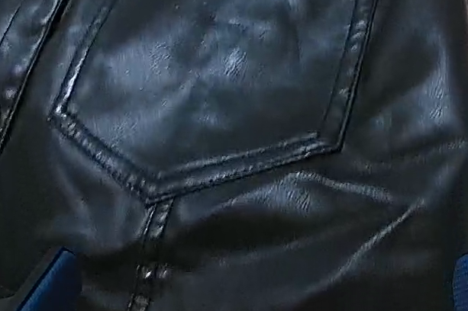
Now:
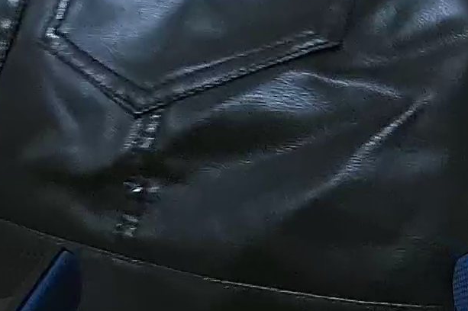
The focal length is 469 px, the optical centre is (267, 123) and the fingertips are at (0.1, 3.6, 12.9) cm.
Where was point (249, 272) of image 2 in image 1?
out of view
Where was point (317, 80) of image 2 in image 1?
[319, 182]
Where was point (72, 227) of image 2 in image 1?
[83, 303]
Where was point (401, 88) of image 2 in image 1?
[396, 194]
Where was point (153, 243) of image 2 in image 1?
out of view
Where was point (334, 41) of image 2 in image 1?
[335, 145]
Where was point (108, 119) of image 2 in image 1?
[118, 205]
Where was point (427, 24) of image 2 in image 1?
[421, 133]
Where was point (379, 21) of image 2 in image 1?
[377, 127]
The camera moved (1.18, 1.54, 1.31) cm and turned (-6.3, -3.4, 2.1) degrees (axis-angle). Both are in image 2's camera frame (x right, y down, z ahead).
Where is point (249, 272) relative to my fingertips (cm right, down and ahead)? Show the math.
Same point in image 1: out of view, so can't triangulate
Depth by eye ≈ 12.8 cm
Right of the camera = (x − centre x) × depth ÷ focal length = (249 − 267) × 12.8 ÷ 469 = -0.5 cm
Down from the camera = (y − centre y) × depth ÷ focal length = (272 − 123) × 12.8 ÷ 469 = 4.1 cm
From the fingertips = (right, down, depth) − fingertips = (-0.5, 4.1, 12.8) − (0.1, 3.6, 12.9) = (-0.6, 0.5, -0.1) cm
If I closed now, would that point be between the fingertips? yes
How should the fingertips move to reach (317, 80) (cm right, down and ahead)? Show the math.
Same point in image 1: (319, 182)
Lens distortion: small
Without the rotation = (319, 182) rotated by (6.3, 3.4, -2.1) degrees = (348, 128)
Parallax in y = 128 − 80 = 48 px
Pixels from centre = 128 − 123 = 5 px
Depth = (focal length × move down − pixels from centre × move ahead) ÷ parallax = (469 × 1.54 − 5 × 1.31) ÷ 48 = (722.26 − 6.55) ÷ 48 = 715.71 ÷ 48 = 14.9 cm
Right of the camera = (x − centre x) × depth ÷ focal length = (317 − 267) × 14.9 ÷ 469 = 1.6 cm
Down from the camera = (y − centre y) × depth ÷ focal length = (80 − 123) × 14.9 ÷ 469 = -1.4 cm
From the fingertips = (right, down, depth) − fingertips = (1.6, -1.4, 14.9) − (0.1, 3.6, 12.9) = (1.5, -5.0, 2.0) cm
If I closed now, would that point be between the fingertips? no
